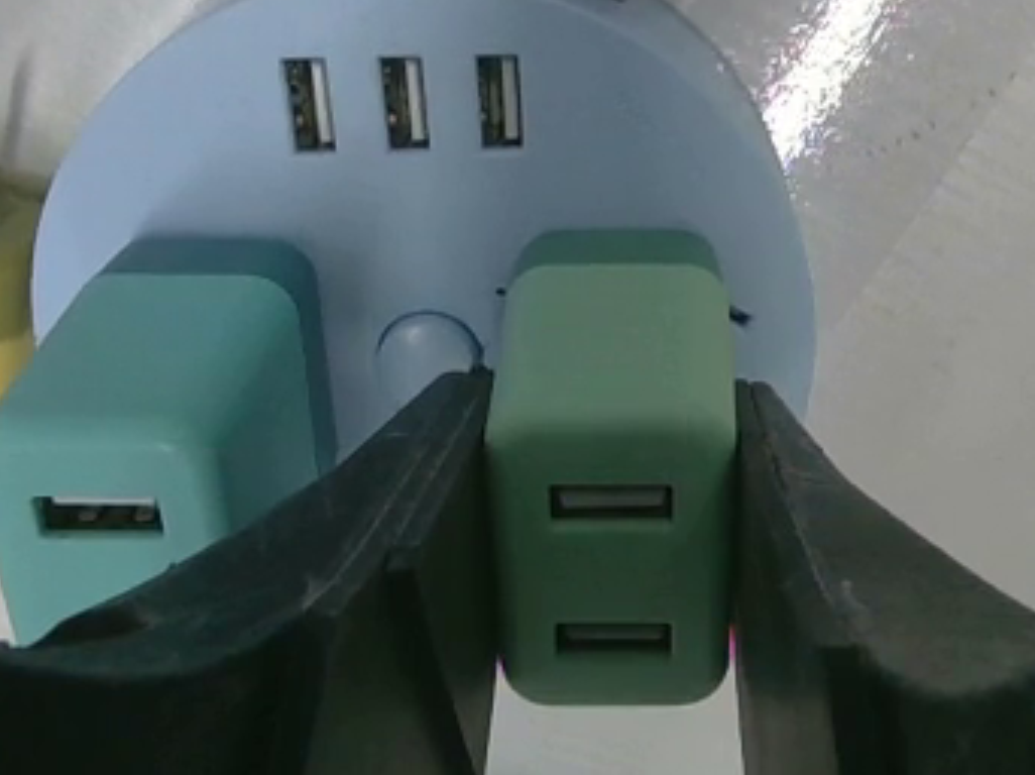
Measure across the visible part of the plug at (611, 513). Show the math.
Physical size ≈ 5.6 cm
Edge pixels: (611, 234), (611, 703)
Size in the image = 703 − 234 = 469 px
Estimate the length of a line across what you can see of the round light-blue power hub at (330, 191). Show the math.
Physical size ≈ 9.4 cm
Edge pixels: (44, 216), (774, 153)
Size in the image = √((774 − 44)² + (216 − 153)²) = 733 px
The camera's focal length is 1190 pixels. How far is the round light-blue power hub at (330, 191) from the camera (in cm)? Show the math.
Distance from the camera = focal length × physical size / size in the image = 1190 × 9.4 / 733 = 15.3 cm
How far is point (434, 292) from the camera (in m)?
0.157
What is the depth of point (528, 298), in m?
0.139
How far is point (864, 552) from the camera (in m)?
0.088
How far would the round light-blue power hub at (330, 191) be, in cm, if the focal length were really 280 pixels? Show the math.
Distance from the camera = focal length × physical size / size in the image = 280 × 9.4 / 733 = 3.6 cm
